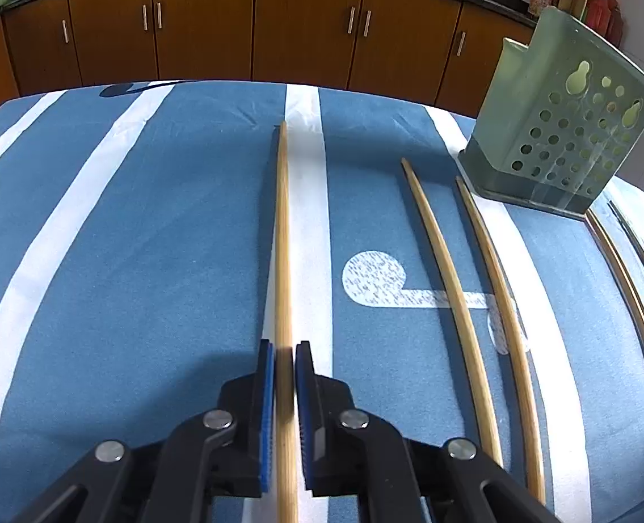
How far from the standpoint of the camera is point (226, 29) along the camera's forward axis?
1.033 metres

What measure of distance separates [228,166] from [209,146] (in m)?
0.027

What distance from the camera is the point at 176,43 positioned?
1049 millimetres

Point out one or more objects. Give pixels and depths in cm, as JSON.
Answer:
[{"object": "green holder", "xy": [563, 136], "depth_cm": 18.5}, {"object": "chopstick", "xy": [283, 250], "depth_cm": 16.0}, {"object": "cloth", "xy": [86, 267], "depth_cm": 13.8}]

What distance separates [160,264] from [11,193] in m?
0.140

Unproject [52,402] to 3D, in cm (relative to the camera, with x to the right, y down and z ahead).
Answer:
(-10.2, 5.5, 9.6)

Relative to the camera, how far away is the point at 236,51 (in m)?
1.110

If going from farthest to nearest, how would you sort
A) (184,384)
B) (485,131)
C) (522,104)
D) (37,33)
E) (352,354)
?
1. (37,33)
2. (485,131)
3. (522,104)
4. (352,354)
5. (184,384)

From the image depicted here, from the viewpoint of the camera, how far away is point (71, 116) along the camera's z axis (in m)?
0.226

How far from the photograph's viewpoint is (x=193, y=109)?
244 mm

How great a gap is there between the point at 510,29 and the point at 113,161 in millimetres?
1507

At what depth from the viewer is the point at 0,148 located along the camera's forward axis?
189 mm

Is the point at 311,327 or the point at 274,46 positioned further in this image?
the point at 274,46

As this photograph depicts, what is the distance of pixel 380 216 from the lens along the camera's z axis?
0.192m

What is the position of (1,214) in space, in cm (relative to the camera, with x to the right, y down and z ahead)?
(-19.7, -3.2, 14.7)

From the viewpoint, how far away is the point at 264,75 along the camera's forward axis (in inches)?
47.32

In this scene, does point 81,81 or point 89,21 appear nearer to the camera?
point 89,21

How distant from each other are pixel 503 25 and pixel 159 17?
1.321 metres
